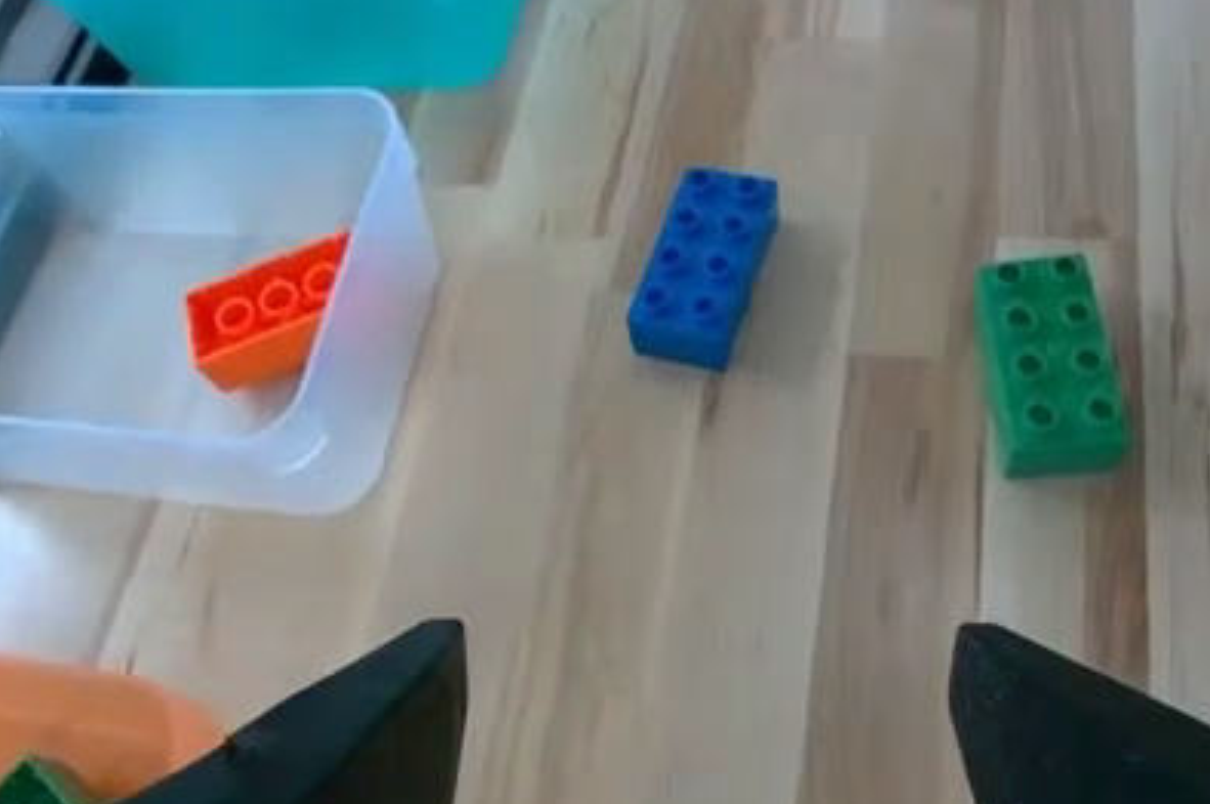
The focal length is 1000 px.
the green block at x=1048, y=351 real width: 0.033 meters.
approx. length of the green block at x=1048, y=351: 0.065 meters.
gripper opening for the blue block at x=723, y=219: 0.033 meters.
